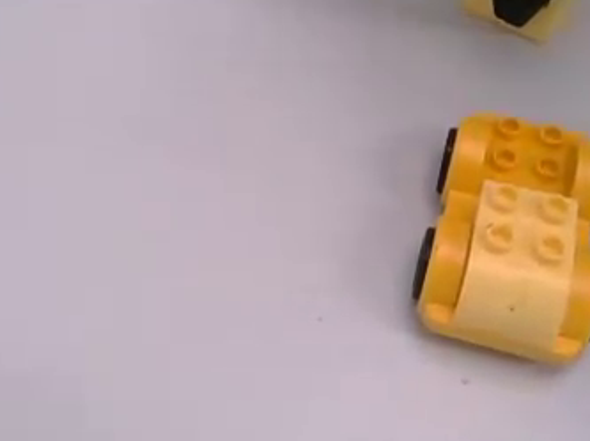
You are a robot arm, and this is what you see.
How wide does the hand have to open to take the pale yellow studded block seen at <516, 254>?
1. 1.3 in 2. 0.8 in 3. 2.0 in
1
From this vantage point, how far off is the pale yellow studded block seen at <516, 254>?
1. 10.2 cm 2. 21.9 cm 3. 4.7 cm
2
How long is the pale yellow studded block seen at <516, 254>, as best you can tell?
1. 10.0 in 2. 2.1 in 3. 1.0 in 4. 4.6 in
2
